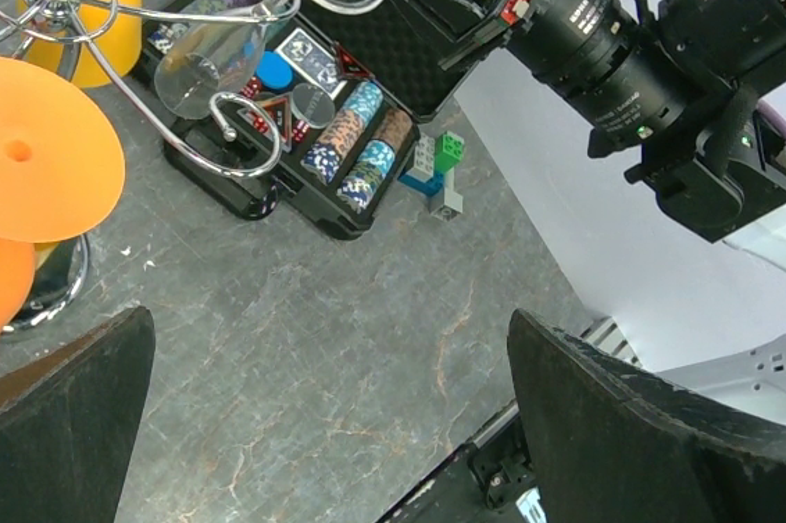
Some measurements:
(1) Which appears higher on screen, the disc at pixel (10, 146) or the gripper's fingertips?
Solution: The disc at pixel (10, 146) is higher in the photo.
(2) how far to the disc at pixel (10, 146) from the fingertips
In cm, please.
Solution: About 14.5 cm from the disc at pixel (10, 146).
